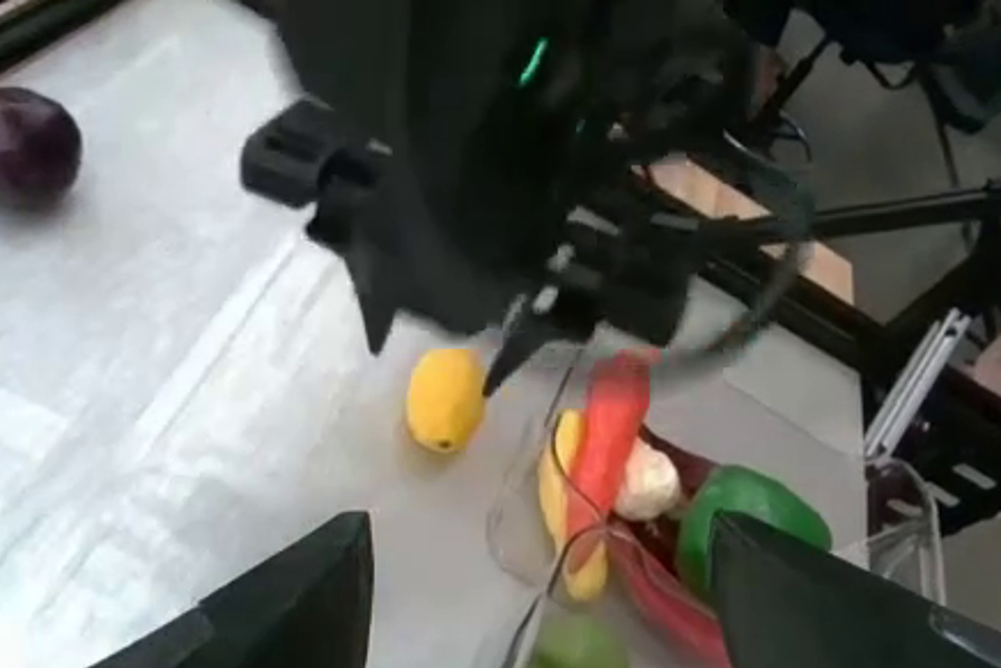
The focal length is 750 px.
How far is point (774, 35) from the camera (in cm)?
250.3
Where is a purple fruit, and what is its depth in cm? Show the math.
Position in the image: (14, 129)
Endpoints: (16, 88), (16, 207)
Apparent size = 207 − 88 = 119 px
Physical size ≈ 6.5 cm
Distance = focal length × physical size ÷ apparent size = 750 × 6.5 ÷ 119 = 41.0 cm
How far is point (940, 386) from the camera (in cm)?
74.0
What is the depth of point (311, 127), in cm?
28.3
